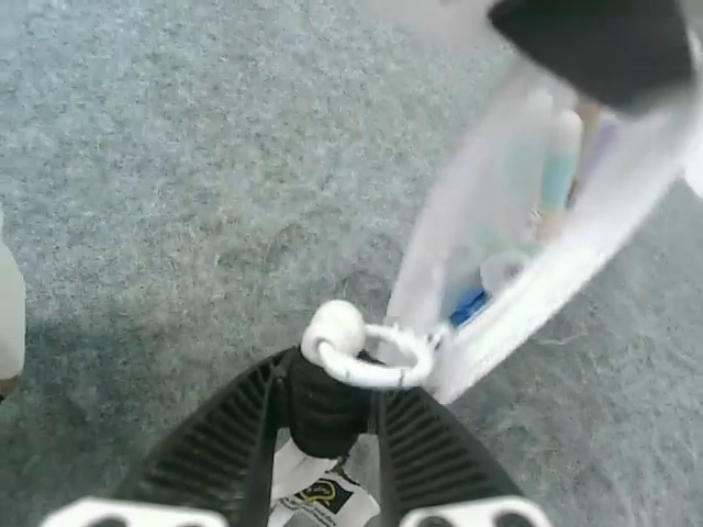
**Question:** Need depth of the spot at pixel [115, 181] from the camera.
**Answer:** ~24.8 cm

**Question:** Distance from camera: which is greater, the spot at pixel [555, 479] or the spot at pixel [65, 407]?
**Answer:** The spot at pixel [555, 479]

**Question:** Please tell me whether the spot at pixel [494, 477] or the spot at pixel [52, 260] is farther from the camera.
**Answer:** The spot at pixel [52, 260]

